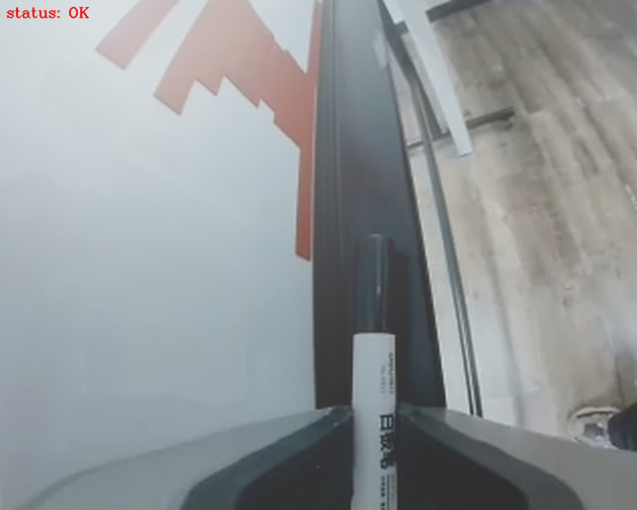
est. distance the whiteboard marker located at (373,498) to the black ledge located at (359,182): 13.9 cm
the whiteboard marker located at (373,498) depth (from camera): 9.8 cm
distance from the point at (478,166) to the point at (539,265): 41.7 cm
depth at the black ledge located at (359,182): 14.6 cm
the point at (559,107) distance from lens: 84.5 cm
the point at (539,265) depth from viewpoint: 75.6 cm
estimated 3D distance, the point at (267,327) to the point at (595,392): 93.0 cm
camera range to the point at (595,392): 56.4 cm
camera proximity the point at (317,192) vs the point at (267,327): The point at (267,327)
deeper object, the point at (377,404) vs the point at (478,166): The point at (478,166)
